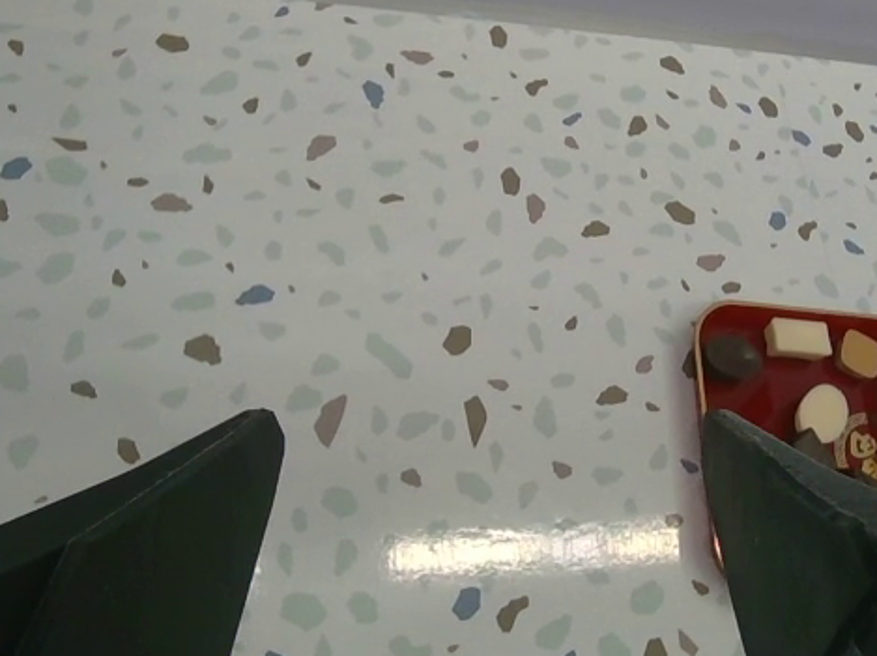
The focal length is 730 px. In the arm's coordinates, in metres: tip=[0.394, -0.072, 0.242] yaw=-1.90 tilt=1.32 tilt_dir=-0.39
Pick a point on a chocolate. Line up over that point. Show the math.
Chocolate: at (730, 356)
Going straight down, the gripper lands at: (407, 568)
Gap right in the picture ≈ 0.172 m
Gap up in the picture ≈ 0.116 m
Picture right, in the arm's axes = (cos(yaw), sin(yaw)) = (cos(-1.90), sin(-1.90)) = (-0.323, -0.946)
Picture up, in the arm's axes = (-sin(yaw), cos(yaw)) = (0.946, -0.323)
Move = gap right × picture right + gap up × picture up = 0.172 × (-0.323, -0.946) + 0.116 × (0.946, -0.323) = (0.054, -0.200) m
Goal = tip + move = (0.394, -0.072) + (0.054, -0.200) = (0.448, -0.272) m
Length of the move = √(0.054² + (-0.200)²) = 0.207 m
Lined up before moving (within 0.02 m)? 0.207 ≥ 0.02, so no
